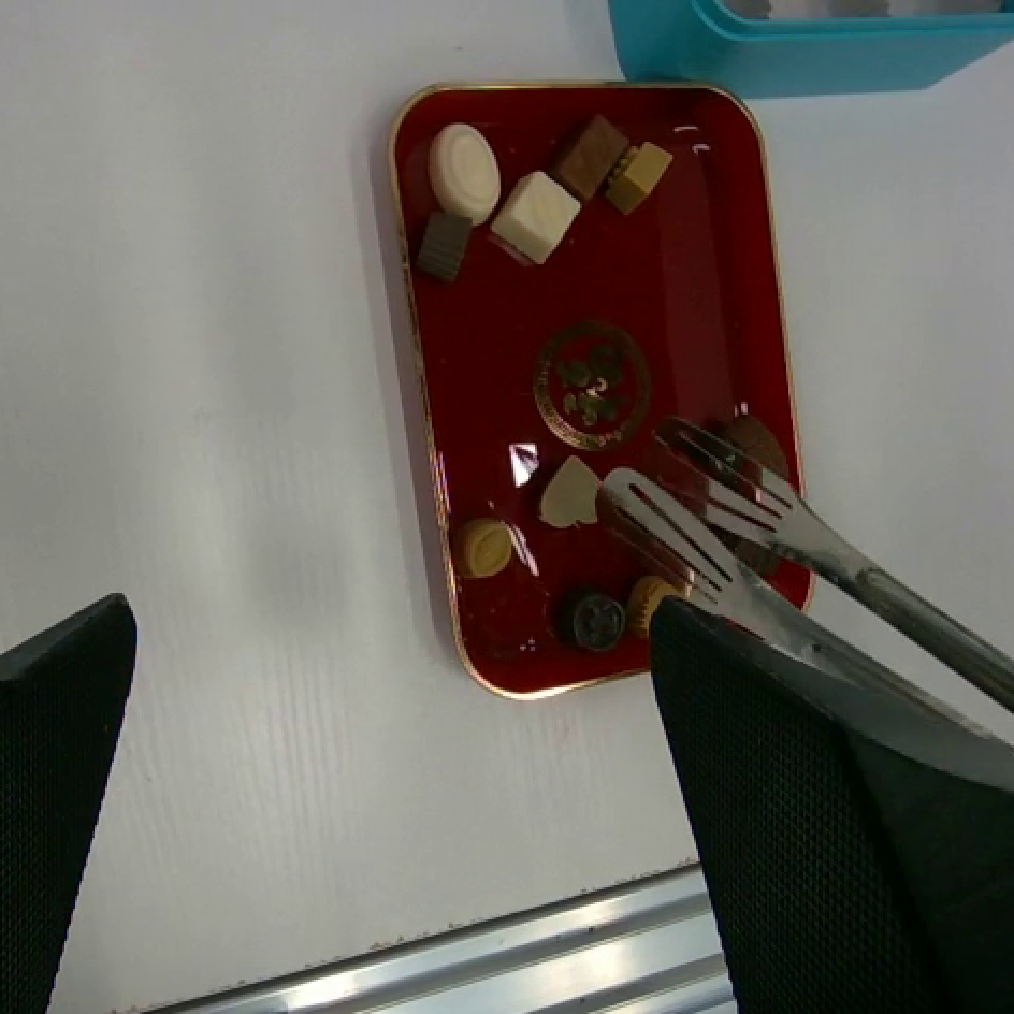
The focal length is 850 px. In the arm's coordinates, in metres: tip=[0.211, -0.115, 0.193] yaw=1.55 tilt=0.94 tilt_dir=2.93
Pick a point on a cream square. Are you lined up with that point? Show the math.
Cream square: pixel (538, 215)
Going straight down, the gripper lands at: (272, 585)
Offset right in the picture ≈ 0.100 m
Offset up in the picture ≈ 0.145 m
Picture right, in the arm's axes = (cos(yaw), sin(yaw)) = (cos(1.55), sin(1.55)) = (0.021, 1.000)
Picture up, in the arm's axes = (-sin(yaw), cos(yaw)) = (-1.000, 0.021)
Move = offset right × picture right + offset up × picture up = 0.100 × (0.021, 1.000) + 0.145 × (-1.000, 0.021) = (-0.143, 0.103) m
New position = tip + move = (0.211, -0.115) + (-0.143, 0.103) = (0.068, -0.012) m
Length of the move = √((-0.143)² + 0.103²) = 0.176 m
Lined up (within 0.02 m)? 0.176 ≥ 0.02, so no
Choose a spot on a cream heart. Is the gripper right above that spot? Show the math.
Cream heart: pixel (572, 490)
Going straight down, the gripper lands at: (272, 585)
Offset right in the picture ≈ 0.118 m
Offset up in the picture ≈ 0.037 m
Picture right, in the arm's axes = (cos(yaw), sin(yaw)) = (cos(1.55), sin(1.55)) = (0.021, 1.000)
Picture up, in the arm's axes = (-sin(yaw), cos(yaw)) = (-1.000, 0.021)
Move = offset right × picture right + offset up × picture up = 0.118 × (0.021, 1.000) + 0.037 × (-1.000, 0.021) = (-0.035, 0.119) m
New position = tip + move = (0.211, -0.115) + (-0.035, 0.119) = (0.176, 0.004) m
Length of the move = √((-0.035)² + 0.119²) = 0.124 m
Lined up (within 0.02 m)? 0.124 ≥ 0.02, so no
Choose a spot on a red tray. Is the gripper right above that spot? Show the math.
Red tray: pixel (688, 282)
Going straight down, the gripper lands at: (272, 585)
Offset right in the picture ≈ 0.179 m
Offset up in the picture ≈ 0.132 m
Picture right, in the arm's axes = (cos(yaw), sin(yaw)) = (cos(1.55), sin(1.55)) = (0.021, 1.000)
Picture up, in the arm's axes = (-sin(yaw), cos(yaw)) = (-1.000, 0.021)
Move = offset right × picture right + offset up × picture up = 0.179 × (0.021, 1.000) + 0.132 × (-1.000, 0.021) = (-0.128, 0.182) m
New position = tip + move = (0.211, -0.115) + (-0.128, 0.182) = (0.083, 0.067) m
Length of the move = √((-0.128)² + 0.182²) = 0.223 m
Lined up (within 0.02 m)? 0.223 ≥ 0.02, so no
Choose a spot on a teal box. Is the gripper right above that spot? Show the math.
Teal box: pixel (795, 54)
Going straight down, the gripper lands at: (272, 585)
Offset right in the picture ≈ 0.204 m
Offset up in the picture ≈ 0.215 m
Picture right, in the arm's axes = (cos(yaw), sin(yaw)) = (cos(1.55), sin(1.55)) = (0.021, 1.000)
Picture up, in the arm's axes = (-sin(yaw), cos(yaw)) = (-1.000, 0.021)
Move = offset right × picture right + offset up × picture up = 0.204 × (0.021, 1.000) + 0.215 × (-1.000, 0.021) = (-0.211, 0.209) m
New position = tip + move = (0.211, -0.115) + (-0.211, 0.209) = (0.000, 0.094) m
Length of the move = √((-0.211)² + 0.209²) = 0.297 m
Lined up (within 0.02 m)? 0.297 ≥ 0.02, so no
